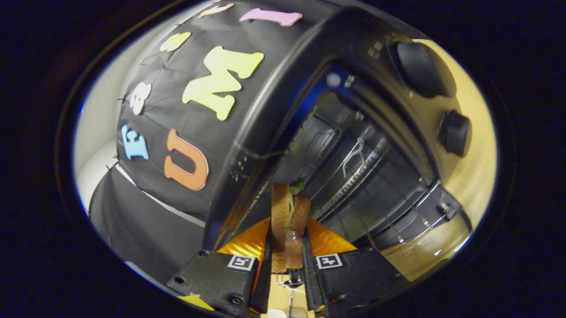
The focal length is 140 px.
Depth of the point at <186, 161> from the viewer? 57.6cm
Depth of the point at <239, 119> from the viewer? 50.0cm
Depth of the point at <236, 104> from the viewer? 47.7cm
Depth of the point at <195, 77> from the viewer? 44.1cm
Depth of the point at <223, 109> from the viewer? 48.6cm
Depth of the point at <255, 58> from the viewer? 39.6cm
How far does the camera sit from the point at <173, 159>? 57.8cm
Tell me the distance between the point at <255, 58> and the point at <173, 159>. 66.7cm
